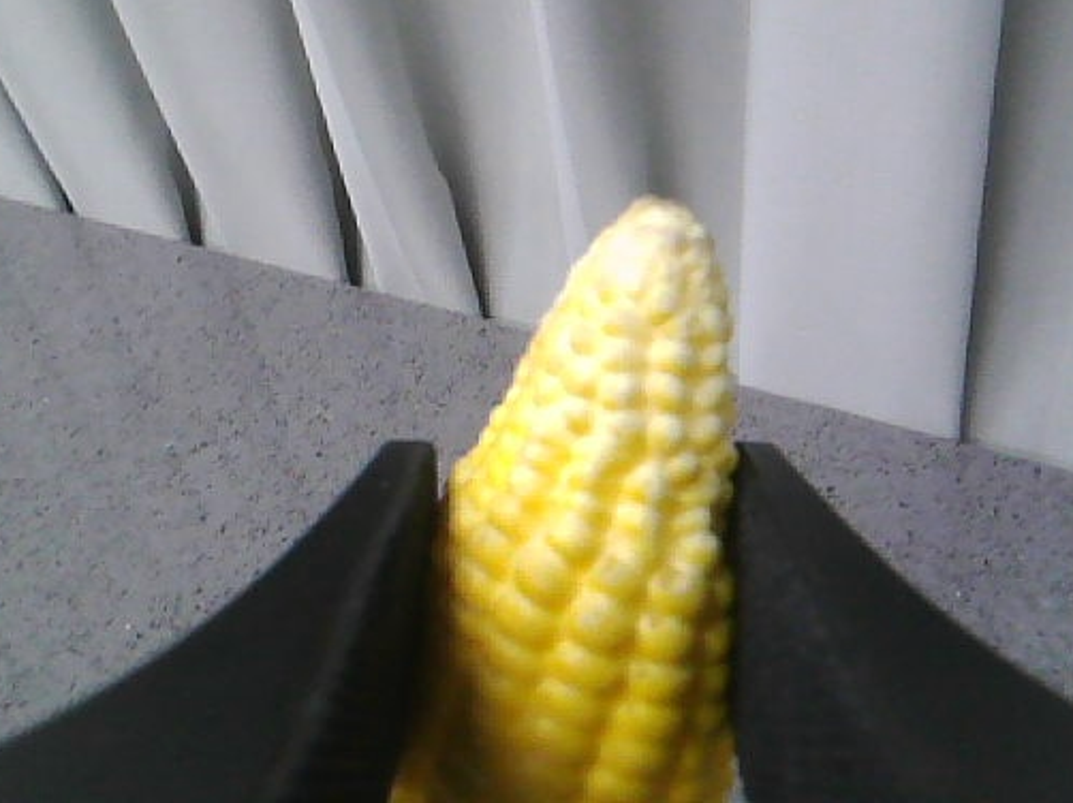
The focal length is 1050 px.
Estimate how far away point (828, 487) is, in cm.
44.7
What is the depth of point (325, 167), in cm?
58.1
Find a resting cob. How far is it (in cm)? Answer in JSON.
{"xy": [580, 609], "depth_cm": 9.3}
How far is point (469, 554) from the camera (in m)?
0.10
